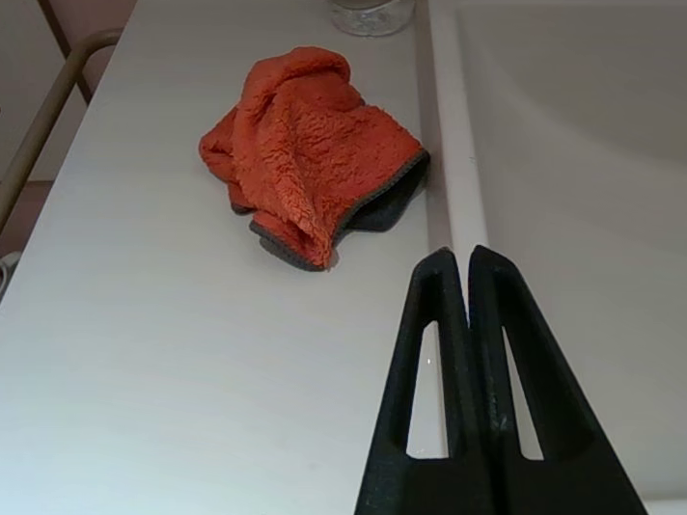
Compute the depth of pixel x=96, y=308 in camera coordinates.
Approximately 330 mm.
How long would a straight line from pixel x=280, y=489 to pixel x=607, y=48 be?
Approximately 349 mm.
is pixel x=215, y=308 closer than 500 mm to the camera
Yep.
